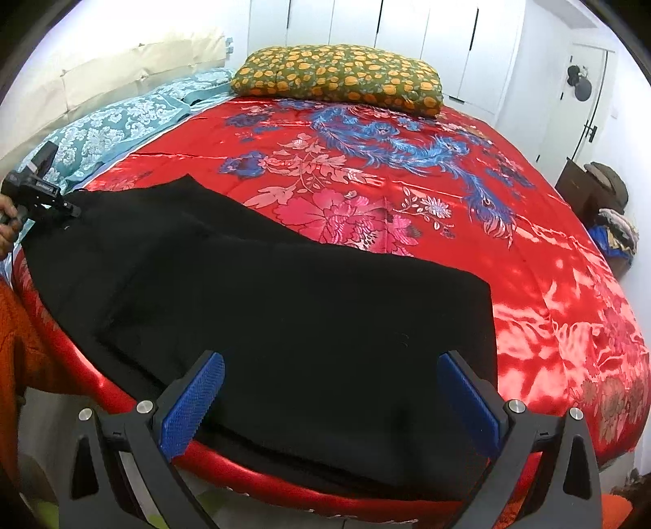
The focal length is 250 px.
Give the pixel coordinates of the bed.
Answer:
(549, 285)

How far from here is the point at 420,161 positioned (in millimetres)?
436

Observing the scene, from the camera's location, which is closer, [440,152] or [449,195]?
[449,195]

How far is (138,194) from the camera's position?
0.827 feet

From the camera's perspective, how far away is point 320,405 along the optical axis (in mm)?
131

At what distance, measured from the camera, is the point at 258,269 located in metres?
0.188

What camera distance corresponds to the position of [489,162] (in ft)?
1.729

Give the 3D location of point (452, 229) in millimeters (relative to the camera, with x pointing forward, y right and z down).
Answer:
(297, 161, -66)

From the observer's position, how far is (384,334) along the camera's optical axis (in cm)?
16.0

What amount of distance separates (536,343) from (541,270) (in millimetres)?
149

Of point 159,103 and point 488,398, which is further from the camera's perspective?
point 159,103

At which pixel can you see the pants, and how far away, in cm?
[285, 318], 16.6 cm

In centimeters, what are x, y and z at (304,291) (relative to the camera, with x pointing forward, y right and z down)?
(17.8, -1.9, 0.9)

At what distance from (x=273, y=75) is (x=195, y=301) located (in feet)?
3.427

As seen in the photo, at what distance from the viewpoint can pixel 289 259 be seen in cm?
19.4

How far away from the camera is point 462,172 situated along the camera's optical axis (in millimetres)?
435

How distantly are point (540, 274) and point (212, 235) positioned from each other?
410mm

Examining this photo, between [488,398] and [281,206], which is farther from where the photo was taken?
[281,206]

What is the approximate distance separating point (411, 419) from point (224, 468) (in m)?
0.120
